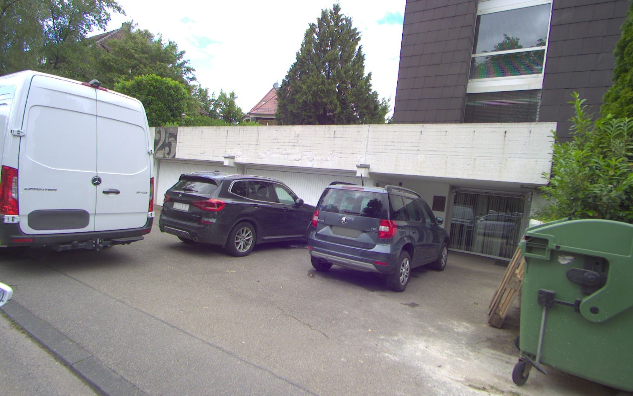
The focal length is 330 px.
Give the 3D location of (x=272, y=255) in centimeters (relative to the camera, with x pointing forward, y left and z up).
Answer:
(728, 101, -104)

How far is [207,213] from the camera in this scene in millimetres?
6104

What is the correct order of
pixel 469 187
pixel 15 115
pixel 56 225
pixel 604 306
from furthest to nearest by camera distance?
pixel 469 187, pixel 56 225, pixel 15 115, pixel 604 306

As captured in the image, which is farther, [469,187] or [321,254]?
[469,187]

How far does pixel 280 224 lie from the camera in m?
7.60

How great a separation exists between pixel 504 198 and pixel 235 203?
827 cm

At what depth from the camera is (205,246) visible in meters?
7.38

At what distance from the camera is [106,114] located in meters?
4.82

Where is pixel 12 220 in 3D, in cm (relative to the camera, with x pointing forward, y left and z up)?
(399, 374, -17)

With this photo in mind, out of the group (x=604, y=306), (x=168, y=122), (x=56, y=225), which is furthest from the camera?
(x=168, y=122)

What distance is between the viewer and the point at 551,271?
8.74ft

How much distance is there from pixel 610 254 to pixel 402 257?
3006 millimetres

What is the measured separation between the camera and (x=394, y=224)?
198 inches

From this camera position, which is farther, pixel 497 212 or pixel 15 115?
pixel 497 212

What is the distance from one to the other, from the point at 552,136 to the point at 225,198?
17.5 ft

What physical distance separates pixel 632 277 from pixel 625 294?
0.42 ft

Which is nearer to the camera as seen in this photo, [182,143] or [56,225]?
[56,225]

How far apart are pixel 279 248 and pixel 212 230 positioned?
2379 millimetres

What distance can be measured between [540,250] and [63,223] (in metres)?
5.58

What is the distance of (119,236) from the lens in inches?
198

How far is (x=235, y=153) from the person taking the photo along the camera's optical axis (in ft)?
39.4

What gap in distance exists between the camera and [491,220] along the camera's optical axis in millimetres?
10404

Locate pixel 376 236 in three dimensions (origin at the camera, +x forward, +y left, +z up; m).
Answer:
(5.05, -0.90, -0.44)
